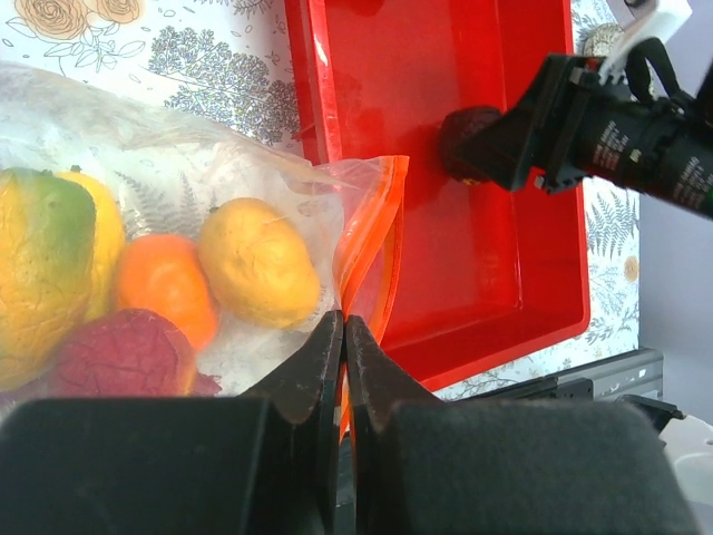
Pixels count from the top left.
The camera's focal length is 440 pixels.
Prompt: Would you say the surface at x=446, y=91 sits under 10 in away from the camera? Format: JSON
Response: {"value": false}

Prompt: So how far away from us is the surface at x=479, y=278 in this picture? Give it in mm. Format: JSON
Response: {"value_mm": 475}

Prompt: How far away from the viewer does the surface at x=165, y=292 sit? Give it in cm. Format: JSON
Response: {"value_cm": 25}

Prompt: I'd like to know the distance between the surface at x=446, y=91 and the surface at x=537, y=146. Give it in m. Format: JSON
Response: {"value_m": 0.15}

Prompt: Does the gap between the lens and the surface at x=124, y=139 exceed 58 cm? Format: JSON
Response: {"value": false}

